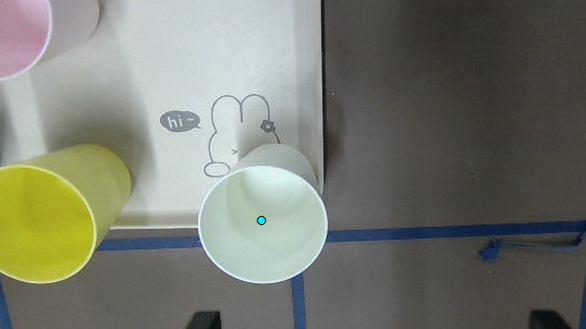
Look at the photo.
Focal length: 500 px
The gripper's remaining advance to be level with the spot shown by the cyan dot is 0.209 m.
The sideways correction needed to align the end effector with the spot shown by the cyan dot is 0.072 m to the left.
